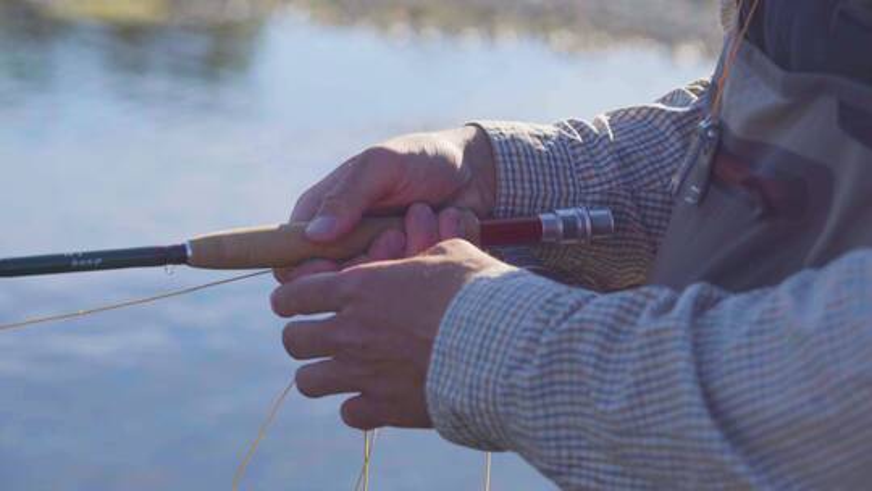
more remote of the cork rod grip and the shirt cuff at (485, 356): cork rod grip
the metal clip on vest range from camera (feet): 4.7
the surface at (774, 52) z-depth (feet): 4.5
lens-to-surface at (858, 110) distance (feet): 4.2
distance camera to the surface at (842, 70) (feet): 4.3
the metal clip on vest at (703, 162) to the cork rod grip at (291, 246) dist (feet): 0.8
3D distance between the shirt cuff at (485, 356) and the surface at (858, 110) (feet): 0.8
